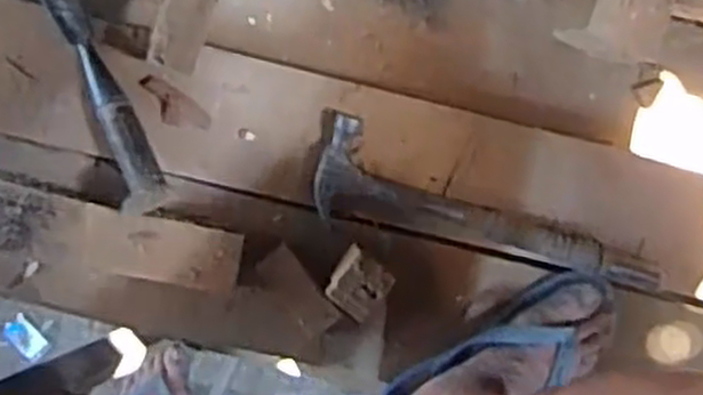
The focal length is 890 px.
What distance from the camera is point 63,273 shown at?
2.689ft

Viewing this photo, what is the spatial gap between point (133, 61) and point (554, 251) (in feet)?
1.37

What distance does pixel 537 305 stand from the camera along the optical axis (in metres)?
0.85

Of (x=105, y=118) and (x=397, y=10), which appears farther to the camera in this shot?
(x=397, y=10)

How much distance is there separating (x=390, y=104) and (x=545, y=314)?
25.0 centimetres

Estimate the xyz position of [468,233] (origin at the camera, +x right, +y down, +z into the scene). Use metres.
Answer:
(0.106, 0.033, 0.808)

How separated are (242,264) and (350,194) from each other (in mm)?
122

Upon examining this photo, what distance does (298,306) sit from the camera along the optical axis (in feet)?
2.77

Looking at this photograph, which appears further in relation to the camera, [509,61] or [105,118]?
[509,61]

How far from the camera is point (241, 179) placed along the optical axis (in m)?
0.82

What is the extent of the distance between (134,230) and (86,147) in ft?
0.31

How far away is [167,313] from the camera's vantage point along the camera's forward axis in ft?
2.77

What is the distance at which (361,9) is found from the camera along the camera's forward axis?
885 mm

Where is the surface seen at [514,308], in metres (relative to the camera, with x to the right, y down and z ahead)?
(0.159, 0.108, 0.862)

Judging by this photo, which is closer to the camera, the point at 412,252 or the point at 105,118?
the point at 105,118

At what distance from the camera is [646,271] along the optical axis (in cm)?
83.8

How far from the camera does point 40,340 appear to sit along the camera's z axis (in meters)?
2.20

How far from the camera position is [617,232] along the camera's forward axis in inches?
34.08

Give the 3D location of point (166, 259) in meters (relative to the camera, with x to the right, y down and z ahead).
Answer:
(-0.169, 0.057, 0.809)

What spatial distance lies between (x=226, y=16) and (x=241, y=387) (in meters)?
1.57

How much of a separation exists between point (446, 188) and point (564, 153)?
12.1cm
